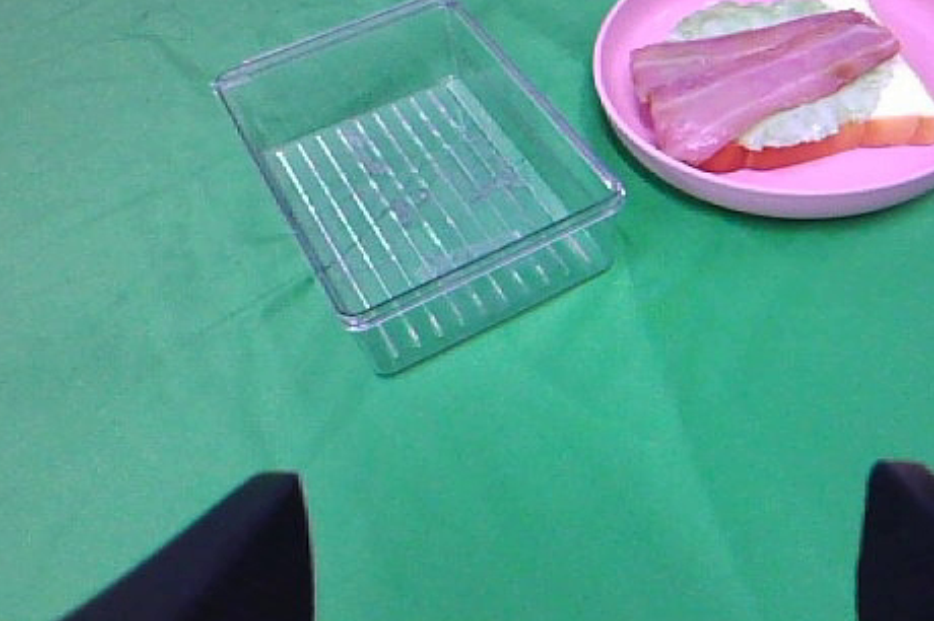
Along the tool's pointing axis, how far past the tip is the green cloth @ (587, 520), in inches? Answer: Estimated 8.9 inches.
